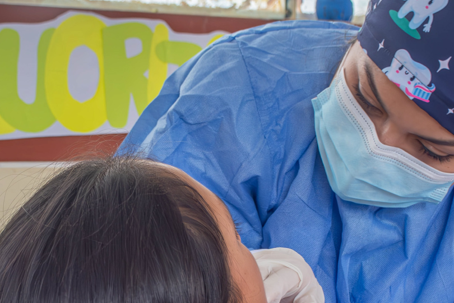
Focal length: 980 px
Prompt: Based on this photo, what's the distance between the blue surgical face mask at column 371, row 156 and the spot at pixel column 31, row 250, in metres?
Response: The distance is about 0.349 metres.

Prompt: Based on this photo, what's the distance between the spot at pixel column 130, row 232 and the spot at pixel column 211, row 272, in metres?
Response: The distance is about 0.069 metres.

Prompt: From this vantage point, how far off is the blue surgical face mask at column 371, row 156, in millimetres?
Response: Somewhere near 887 millimetres.

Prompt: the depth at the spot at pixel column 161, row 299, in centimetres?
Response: Close to 67.0 centimetres.

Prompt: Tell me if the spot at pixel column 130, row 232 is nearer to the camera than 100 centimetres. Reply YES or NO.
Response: YES.

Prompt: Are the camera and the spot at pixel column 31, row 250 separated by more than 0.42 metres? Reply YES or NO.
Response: YES.

